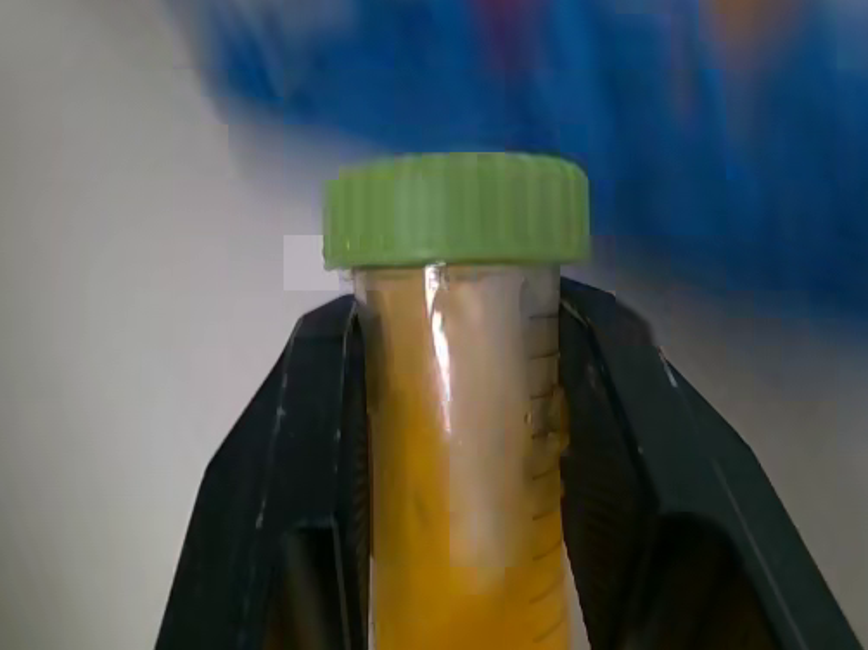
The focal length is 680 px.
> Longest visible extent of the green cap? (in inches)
It comes to about 1.3 inches.
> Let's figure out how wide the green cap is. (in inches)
0.5 inches wide.
